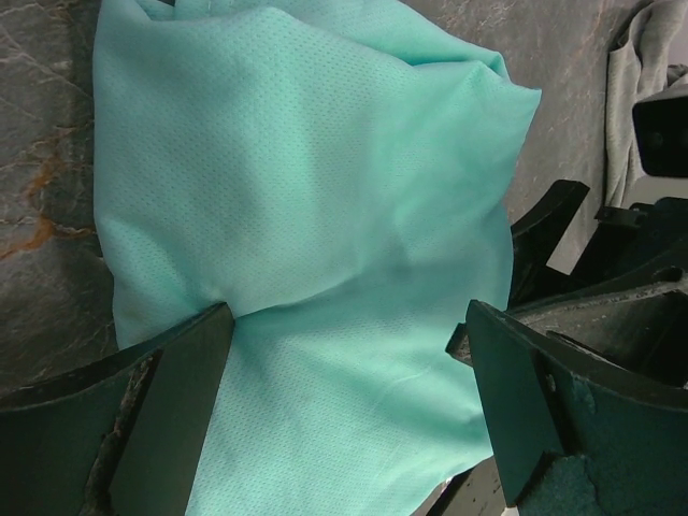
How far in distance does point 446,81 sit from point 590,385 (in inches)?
5.04

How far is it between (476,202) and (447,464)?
12.6cm

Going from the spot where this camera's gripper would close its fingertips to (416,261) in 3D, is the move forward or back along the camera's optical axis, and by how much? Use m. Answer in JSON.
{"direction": "forward", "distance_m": 0.040}

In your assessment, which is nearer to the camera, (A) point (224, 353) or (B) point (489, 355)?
(B) point (489, 355)

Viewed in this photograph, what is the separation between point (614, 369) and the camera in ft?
0.28

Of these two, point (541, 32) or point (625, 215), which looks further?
point (541, 32)

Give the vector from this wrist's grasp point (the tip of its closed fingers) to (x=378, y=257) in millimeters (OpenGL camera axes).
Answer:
(14, 20, -28)

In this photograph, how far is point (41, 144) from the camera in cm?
10.9

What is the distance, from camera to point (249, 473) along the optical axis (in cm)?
14.0

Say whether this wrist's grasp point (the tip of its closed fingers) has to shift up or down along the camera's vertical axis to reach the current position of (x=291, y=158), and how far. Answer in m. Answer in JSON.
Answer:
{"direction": "up", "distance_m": 0.050}

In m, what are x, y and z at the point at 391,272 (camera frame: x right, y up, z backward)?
(0.018, -0.005, -0.183)

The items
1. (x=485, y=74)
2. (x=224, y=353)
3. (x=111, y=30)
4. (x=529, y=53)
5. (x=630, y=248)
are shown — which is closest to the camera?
(x=111, y=30)

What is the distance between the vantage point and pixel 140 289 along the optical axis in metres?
0.12

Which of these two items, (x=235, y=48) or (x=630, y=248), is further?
(x=630, y=248)

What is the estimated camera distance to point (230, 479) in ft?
0.45

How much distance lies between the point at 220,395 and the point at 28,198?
79mm

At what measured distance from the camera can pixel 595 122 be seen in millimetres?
409

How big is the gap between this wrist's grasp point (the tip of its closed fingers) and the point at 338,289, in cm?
2.1

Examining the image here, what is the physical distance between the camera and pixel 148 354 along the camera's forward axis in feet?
0.32

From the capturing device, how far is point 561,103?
0.34 metres

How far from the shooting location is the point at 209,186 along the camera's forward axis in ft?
0.39

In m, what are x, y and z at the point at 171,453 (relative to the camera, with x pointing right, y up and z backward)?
(-0.044, -0.048, -0.103)

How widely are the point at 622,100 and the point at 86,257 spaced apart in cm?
48.8

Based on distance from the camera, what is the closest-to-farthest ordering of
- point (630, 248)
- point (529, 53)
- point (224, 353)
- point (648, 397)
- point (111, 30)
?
point (648, 397) < point (111, 30) < point (224, 353) < point (630, 248) < point (529, 53)

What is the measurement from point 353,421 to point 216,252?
0.286 ft

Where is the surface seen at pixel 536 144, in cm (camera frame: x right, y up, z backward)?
(14.4, 8.9, -32.3)
